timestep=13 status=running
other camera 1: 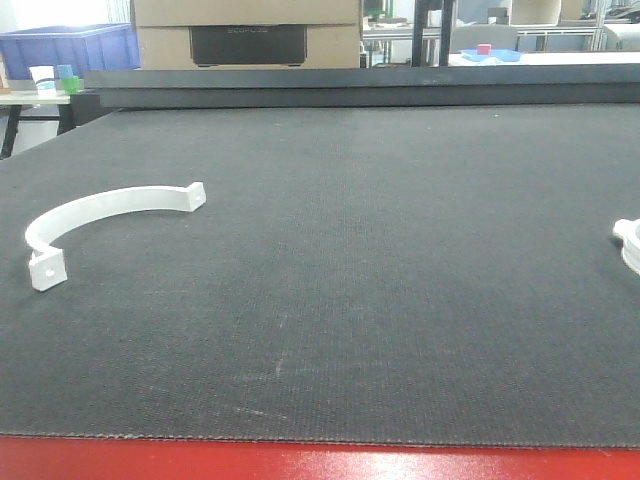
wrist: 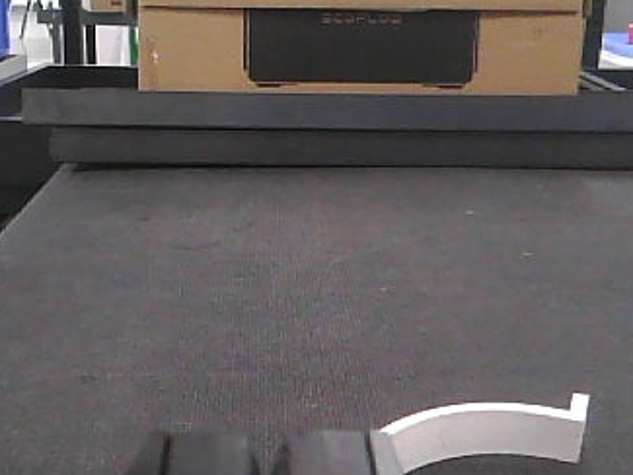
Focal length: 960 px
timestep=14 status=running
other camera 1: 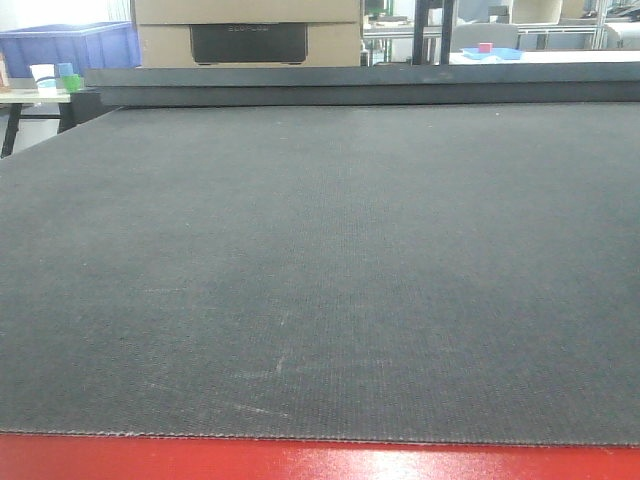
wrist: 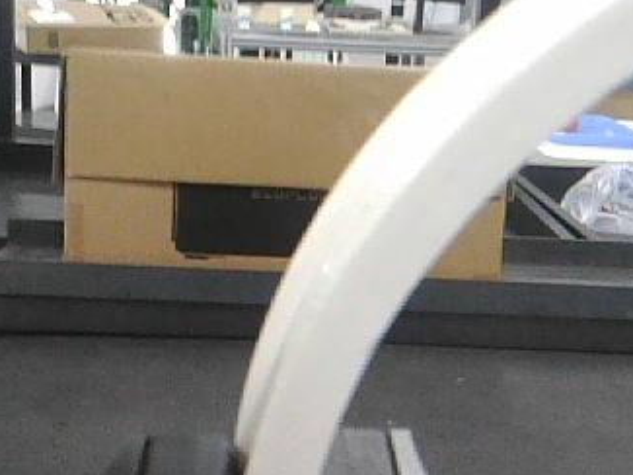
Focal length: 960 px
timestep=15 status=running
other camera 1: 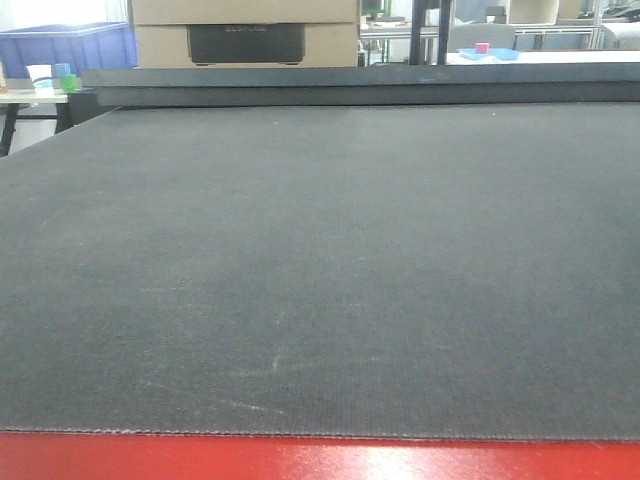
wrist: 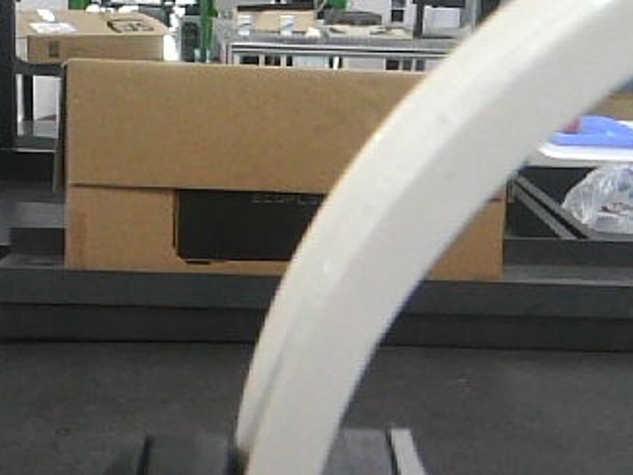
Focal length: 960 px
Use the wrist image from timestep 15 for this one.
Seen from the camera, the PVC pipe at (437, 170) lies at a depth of 3.1 in.
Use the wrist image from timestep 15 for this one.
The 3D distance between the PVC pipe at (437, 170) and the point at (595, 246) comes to 51.7 in.
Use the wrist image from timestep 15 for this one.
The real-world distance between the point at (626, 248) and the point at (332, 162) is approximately 21.3 in.
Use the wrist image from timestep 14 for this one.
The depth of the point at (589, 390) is 38.5 in.
